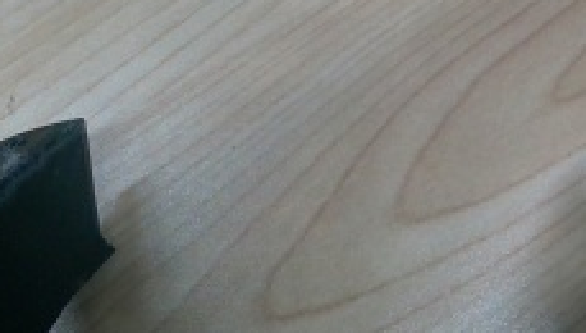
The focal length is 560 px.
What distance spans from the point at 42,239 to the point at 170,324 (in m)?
0.029

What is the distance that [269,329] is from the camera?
0.094 m

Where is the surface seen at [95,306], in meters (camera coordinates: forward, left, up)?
(0.097, 0.033, -0.023)

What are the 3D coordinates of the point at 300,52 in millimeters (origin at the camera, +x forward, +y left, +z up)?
(112, -2, 23)

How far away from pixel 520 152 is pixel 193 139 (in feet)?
0.204

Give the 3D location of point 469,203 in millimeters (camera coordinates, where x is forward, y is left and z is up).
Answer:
(100, -32, -7)

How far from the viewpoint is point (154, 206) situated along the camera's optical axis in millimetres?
102

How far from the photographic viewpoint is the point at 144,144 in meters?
0.106

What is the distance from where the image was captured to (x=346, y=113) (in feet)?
0.352

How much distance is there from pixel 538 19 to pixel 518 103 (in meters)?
0.021

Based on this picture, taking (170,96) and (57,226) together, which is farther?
(170,96)

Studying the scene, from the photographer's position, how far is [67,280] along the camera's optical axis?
0.081 metres

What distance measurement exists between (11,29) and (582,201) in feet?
0.388

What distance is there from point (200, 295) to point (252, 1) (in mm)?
61

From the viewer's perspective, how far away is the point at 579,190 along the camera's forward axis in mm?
100

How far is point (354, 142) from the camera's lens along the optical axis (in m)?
0.105

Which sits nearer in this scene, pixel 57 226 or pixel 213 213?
pixel 57 226

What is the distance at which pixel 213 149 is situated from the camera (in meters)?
0.106

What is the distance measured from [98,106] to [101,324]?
0.041 metres

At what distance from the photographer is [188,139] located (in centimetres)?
10.7

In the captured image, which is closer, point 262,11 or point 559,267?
point 559,267
